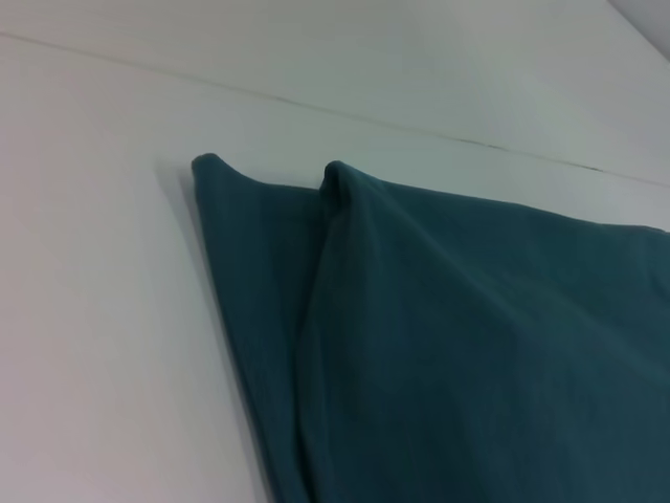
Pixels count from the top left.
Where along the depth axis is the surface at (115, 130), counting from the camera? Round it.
The surface at (115, 130) sits about 29 cm away.
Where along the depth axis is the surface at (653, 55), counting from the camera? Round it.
The surface at (653, 55) sits about 95 cm away.
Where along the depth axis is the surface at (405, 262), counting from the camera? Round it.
The surface at (405, 262) sits about 28 cm away.
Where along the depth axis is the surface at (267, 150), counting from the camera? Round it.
The surface at (267, 150) sits about 33 cm away.
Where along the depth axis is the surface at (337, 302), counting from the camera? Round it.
The surface at (337, 302) sits about 26 cm away.
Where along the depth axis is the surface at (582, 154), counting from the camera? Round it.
The surface at (582, 154) sits about 54 cm away.
